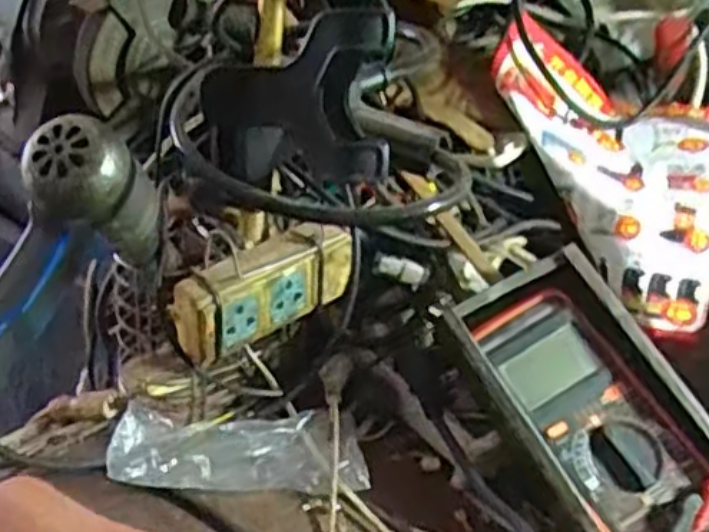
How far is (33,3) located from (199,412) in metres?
0.40

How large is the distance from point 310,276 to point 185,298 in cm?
9.2

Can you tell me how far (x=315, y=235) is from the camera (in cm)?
58.1

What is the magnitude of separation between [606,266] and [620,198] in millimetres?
56

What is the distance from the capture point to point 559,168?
75.0 cm

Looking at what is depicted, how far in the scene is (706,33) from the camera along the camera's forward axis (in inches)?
32.60

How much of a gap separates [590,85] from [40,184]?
1.917ft

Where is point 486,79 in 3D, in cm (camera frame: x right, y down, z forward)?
(11.2, -16.6, 79.4)

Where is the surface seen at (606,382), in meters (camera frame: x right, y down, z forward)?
(0.160, 0.076, 0.599)

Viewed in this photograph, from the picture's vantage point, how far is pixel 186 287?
546 millimetres

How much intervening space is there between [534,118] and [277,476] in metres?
0.38

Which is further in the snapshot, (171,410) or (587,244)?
(587,244)

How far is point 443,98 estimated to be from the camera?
797 millimetres

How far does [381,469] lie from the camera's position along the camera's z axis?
2.052ft

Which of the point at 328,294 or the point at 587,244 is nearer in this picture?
the point at 328,294

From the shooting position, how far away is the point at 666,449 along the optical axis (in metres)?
0.58

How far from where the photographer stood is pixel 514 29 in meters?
0.82

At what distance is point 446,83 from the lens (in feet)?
2.62

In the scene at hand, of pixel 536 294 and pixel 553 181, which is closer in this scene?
pixel 536 294

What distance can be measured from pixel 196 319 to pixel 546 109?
1.332 ft

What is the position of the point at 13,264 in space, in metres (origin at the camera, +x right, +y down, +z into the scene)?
(-0.185, -0.001, 0.436)
